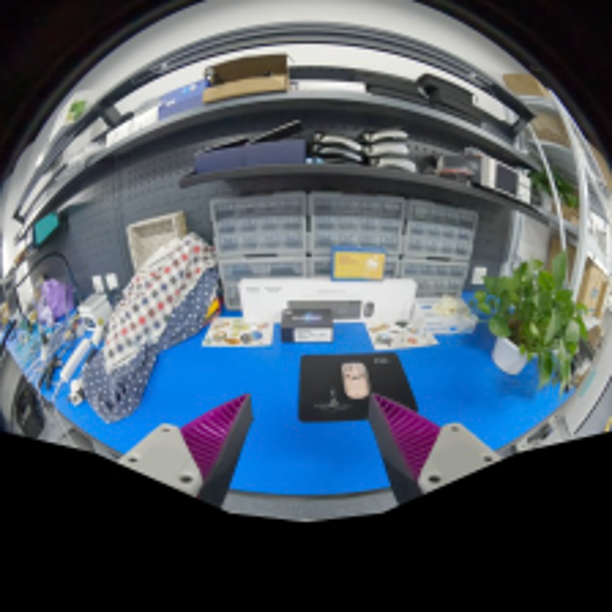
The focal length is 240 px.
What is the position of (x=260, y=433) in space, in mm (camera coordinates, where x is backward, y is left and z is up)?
(-423, 91, -255)

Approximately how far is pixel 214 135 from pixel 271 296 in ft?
2.055

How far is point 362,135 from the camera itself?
513 mm

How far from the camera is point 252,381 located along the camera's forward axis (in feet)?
1.797

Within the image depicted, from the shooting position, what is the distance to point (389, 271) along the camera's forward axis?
73.3cm

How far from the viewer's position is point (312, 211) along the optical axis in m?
0.645

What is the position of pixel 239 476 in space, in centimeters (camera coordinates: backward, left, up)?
(-33.3, 12.1, -30.8)

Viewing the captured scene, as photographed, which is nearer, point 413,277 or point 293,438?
point 293,438

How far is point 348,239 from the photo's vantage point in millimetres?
688

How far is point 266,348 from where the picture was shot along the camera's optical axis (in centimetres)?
65.4

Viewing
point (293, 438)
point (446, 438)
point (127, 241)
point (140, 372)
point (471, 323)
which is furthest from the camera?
point (127, 241)

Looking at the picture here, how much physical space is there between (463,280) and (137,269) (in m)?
1.289

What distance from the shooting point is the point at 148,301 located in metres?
0.575

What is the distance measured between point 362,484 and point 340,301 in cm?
51.2

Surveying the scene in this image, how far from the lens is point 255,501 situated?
775 millimetres

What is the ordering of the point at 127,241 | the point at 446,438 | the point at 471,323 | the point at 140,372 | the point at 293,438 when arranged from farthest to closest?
the point at 127,241 > the point at 471,323 > the point at 140,372 > the point at 293,438 > the point at 446,438

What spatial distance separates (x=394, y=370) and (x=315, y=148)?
60.1cm

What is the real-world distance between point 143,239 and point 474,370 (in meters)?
1.288

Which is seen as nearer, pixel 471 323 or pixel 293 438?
pixel 293 438

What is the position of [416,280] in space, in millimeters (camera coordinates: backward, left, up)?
(-747, -372, 85)

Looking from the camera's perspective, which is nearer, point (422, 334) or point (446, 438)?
point (446, 438)

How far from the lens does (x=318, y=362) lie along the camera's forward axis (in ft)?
1.978

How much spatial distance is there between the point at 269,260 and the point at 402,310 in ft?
1.487
